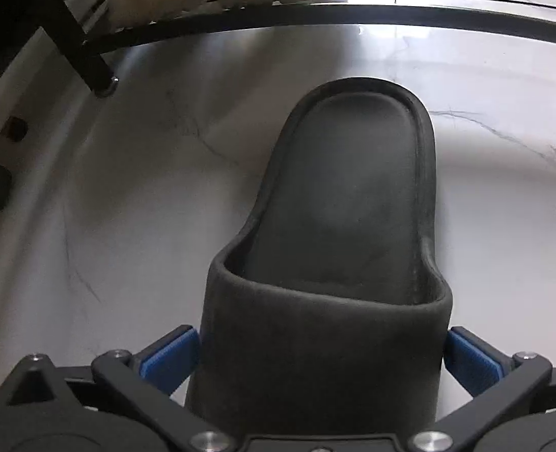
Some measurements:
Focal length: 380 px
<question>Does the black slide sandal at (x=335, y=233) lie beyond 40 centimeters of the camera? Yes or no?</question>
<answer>No.</answer>
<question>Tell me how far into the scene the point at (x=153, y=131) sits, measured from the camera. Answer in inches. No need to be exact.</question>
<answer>The camera is 11 inches from the point at (x=153, y=131).</answer>
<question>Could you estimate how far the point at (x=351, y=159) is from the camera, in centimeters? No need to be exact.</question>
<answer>Roughly 18 centimeters from the viewpoint.</answer>
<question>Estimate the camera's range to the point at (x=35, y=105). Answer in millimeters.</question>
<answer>Somewhere near 369 millimeters.</answer>
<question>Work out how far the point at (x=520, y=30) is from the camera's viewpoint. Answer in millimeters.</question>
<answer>186 millimeters.</answer>
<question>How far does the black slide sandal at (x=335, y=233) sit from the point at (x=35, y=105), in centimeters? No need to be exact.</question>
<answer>Around 40 centimeters.</answer>
